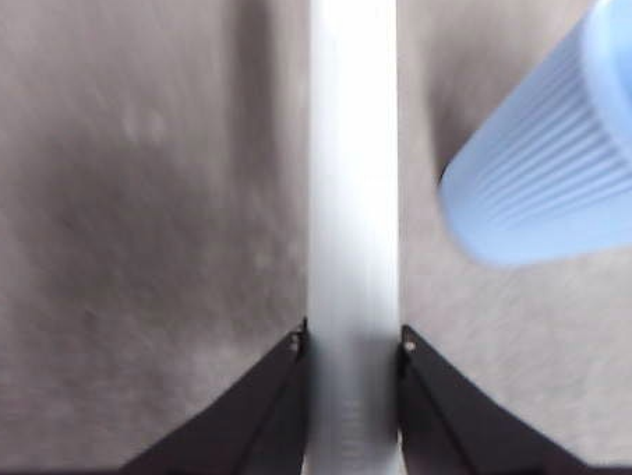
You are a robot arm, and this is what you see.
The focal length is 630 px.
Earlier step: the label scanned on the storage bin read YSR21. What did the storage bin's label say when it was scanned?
The storage bin's label read YSR21.
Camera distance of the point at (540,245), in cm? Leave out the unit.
23.1
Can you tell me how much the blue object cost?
No, the photo doesn't show its price, so I can't tell.
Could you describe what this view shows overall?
A long, pale, shiny bar runs down the middle of the view, with dark gripper fingers on either side of it near the bottom. A light blue ribbed object, possibly a cup, is at the right. Behind them is a blurry grey-brown surface.
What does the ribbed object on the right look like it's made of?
It looks like it's made of plastic.
